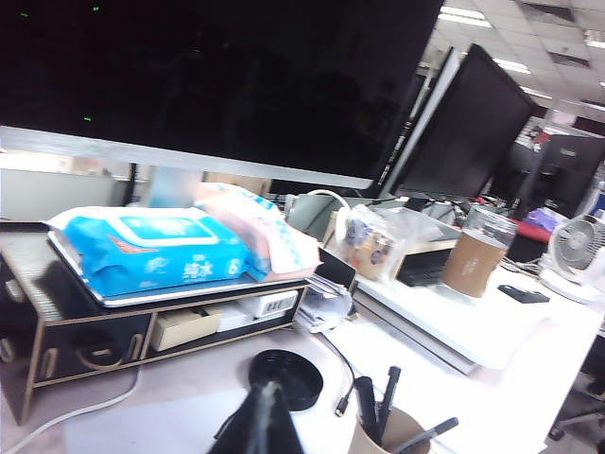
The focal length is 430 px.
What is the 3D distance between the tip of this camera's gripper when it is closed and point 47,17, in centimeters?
35.8

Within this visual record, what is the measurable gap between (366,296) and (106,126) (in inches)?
24.21

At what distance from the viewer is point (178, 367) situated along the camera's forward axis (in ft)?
1.74

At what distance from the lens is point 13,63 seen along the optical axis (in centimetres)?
32.4

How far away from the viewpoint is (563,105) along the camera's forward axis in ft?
21.75

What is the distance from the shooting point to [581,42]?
18.494 ft

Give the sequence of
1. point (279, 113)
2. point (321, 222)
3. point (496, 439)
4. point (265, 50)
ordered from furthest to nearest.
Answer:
point (321, 222) > point (496, 439) > point (279, 113) > point (265, 50)

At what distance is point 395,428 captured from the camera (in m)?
0.44

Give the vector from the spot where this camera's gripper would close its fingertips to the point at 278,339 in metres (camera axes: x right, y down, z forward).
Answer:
(-0.041, 0.134, 0.571)

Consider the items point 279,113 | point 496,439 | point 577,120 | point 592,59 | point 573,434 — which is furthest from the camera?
point 577,120

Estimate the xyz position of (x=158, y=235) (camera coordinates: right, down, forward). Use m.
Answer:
(-0.166, 0.008, 0.467)

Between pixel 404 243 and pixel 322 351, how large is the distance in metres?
0.30

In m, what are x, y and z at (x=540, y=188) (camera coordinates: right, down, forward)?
(1.063, -0.183, 1.997)

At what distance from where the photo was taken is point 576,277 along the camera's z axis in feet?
5.09

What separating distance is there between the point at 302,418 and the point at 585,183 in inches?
66.75

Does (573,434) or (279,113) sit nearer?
(279,113)

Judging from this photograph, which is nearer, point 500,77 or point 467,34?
point 500,77

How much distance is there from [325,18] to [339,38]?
0.123 ft

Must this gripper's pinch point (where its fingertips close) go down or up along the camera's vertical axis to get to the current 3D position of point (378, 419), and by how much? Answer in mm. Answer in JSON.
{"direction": "down", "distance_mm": 140}

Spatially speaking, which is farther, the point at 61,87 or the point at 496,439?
the point at 496,439

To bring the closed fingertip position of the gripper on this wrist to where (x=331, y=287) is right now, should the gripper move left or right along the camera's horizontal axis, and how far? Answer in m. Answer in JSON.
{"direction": "right", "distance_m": 0.040}

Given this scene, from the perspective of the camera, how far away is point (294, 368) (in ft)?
1.95

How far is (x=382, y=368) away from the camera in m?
0.69

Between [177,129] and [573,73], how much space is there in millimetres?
7494

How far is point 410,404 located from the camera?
620 millimetres

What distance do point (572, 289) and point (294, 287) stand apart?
1.31m

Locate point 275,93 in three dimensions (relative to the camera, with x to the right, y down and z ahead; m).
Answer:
(-0.041, -0.160, 0.508)
